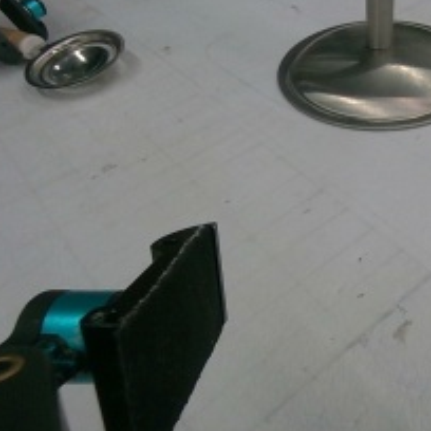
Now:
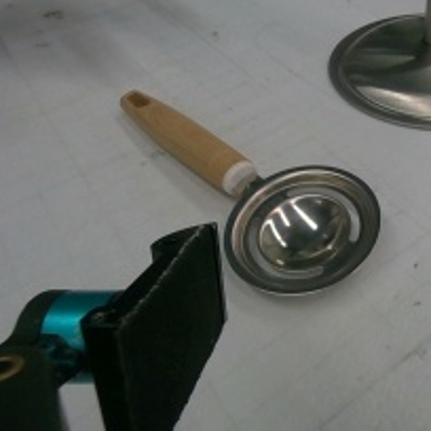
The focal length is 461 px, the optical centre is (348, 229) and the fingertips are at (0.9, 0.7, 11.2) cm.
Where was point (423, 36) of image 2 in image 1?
[366, 42]
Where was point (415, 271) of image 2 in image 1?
[359, 265]
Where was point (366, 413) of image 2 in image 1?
[311, 401]
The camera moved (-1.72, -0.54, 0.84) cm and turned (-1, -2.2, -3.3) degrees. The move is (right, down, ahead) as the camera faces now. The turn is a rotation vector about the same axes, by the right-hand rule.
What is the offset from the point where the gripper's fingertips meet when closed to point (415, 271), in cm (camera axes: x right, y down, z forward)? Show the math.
In image 1: (359, 265)
Lens distortion: small
Corrected for the turn = (359, 265) rotated by (1, 2.2, 3.3) degrees = (375, 258)
Shift in x = 375 − 415 = -40 px
Pixels from centre = 375 − 348 = 27 px
Depth = (focal length × move right − pixels from centre × move ahead) / shift = (461 × (-1.72) − 27 × 0.84) / (-40) = (-792.92 − 22.68) / (-40) = -815.6 / (-40) = 20.4 cm
Right of the camera = (x − centre x) × depth / focal length = (415 − 348) × 20.4 / 461 = 3.0 cm
Down from the camera = (y − centre y) × depth / focal length = (271 − 229) × 20.4 / 461 = 1.9 cm
From the fingertips = (right, down, depth) − fingertips = (3.0, 1.9, 20.4) − (0.9, 0.7, 11.2) = (2.1, 1.2, 9.2) cm
Would closing now pinch that exact spot? no
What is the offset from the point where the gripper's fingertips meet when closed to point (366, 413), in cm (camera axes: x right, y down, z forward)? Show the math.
In image 1: (311, 401)
Lens distortion: small
Corrected for the turn = (311, 401) rotated by (1, 2.2, 3.3) degrees = (319, 390)
Shift in x = 319 − 366 = -47 px
Pixels from centre = 319 − 348 = -29 px
Depth = (focal length × move right − pixels from centre × move ahead) / shift = (461 × (-1.72) − (-29) × 0.84) / (-47) = (-792.92 − (-24.36)) / (-47) = -768.56 / (-47) = 16.4 cm
Right of the camera = (x − centre x) × depth / focal length = (366 − 348) × 16.4 / 461 = 0.6 cm
Down from the camera = (y − centre y) × depth / focal length = (413 − 229) × 16.4 / 461 = 6.5 cm
From the fingertips = (right, down, depth) − fingertips = (0.6, 6.5, 16.4) − (0.9, 0.7, 11.2) = (-0.3, 5.8, 5.2) cm
Would closing now pinch that exact spot? no
